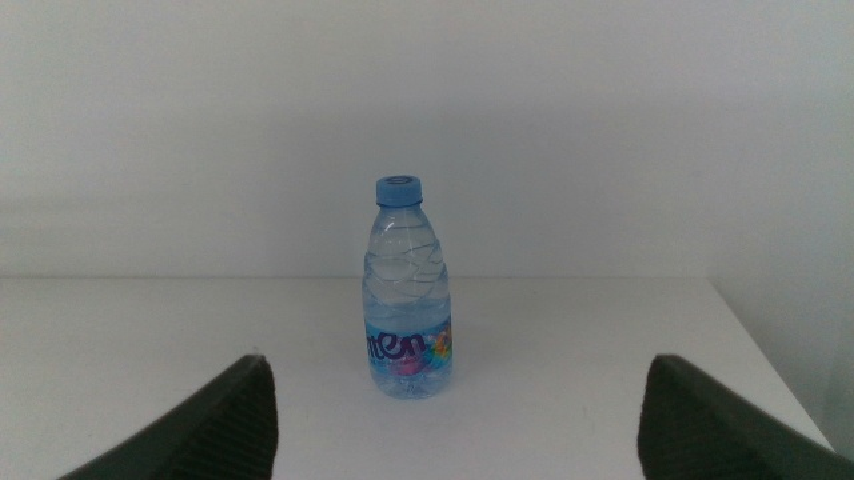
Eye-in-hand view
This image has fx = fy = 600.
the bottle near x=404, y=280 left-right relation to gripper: left
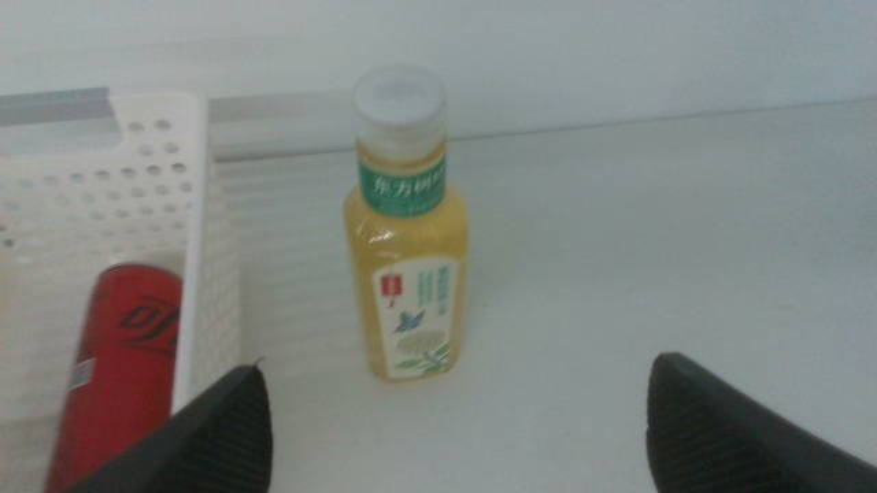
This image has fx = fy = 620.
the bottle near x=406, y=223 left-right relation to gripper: left
